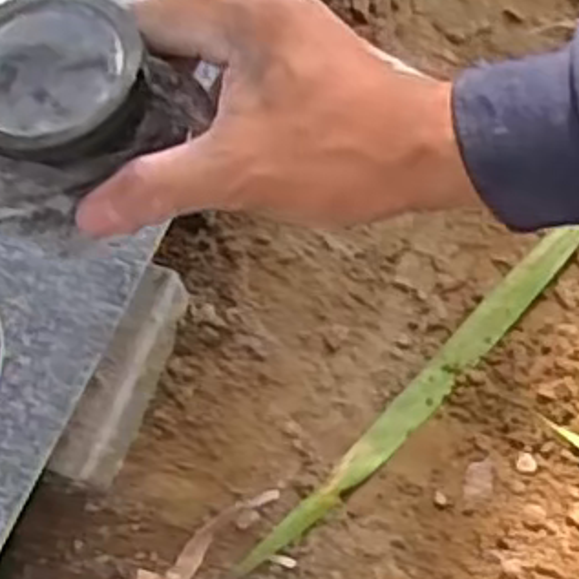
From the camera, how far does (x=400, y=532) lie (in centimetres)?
55.6

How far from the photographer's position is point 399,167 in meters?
0.369

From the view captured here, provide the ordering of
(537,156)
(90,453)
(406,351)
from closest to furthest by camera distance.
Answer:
(537,156) → (90,453) → (406,351)

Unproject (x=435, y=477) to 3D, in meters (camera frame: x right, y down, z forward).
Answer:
(0.079, 0.102, 0.570)

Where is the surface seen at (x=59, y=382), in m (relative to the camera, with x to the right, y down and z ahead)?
(-0.104, 0.043, 0.500)

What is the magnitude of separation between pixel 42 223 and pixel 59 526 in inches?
8.46

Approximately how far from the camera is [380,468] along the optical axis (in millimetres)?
573

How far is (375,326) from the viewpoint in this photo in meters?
0.611

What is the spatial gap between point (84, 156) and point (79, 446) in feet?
0.684

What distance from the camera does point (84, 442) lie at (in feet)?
1.767

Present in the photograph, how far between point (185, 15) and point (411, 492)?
11.38 inches

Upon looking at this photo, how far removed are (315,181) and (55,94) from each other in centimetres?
8.9

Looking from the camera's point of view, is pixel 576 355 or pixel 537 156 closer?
pixel 537 156

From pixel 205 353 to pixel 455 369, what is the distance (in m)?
0.138

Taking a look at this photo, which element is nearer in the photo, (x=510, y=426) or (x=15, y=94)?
(x=15, y=94)

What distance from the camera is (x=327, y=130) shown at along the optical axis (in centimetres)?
37.0

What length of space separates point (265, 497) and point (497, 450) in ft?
0.423

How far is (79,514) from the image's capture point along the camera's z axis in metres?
0.562

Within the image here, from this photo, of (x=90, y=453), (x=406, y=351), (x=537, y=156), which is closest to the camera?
(x=537, y=156)

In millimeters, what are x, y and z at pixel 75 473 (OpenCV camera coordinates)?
(-105, 92, 537)

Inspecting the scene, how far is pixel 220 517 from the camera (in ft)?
1.828

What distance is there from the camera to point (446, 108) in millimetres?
364
